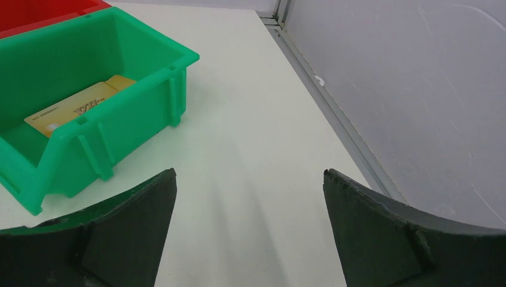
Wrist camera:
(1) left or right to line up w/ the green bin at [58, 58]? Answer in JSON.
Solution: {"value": "left"}
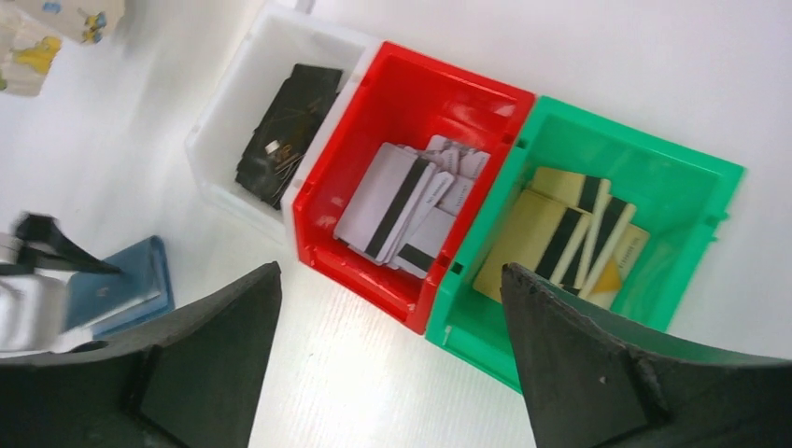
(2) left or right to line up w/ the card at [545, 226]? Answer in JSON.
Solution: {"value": "right"}
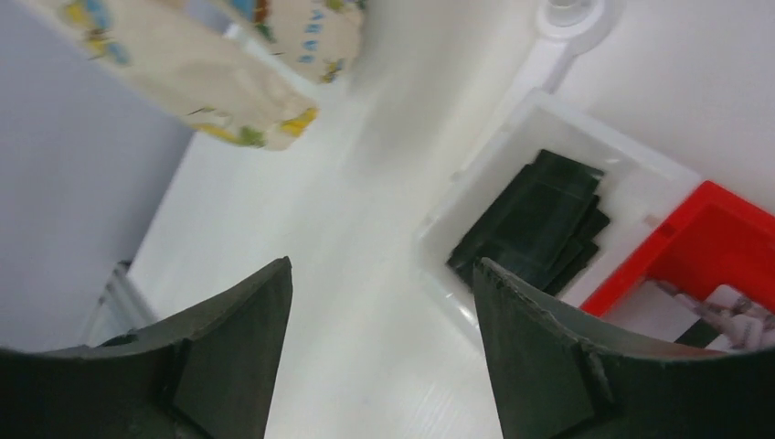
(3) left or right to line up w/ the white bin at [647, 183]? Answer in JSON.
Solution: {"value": "right"}
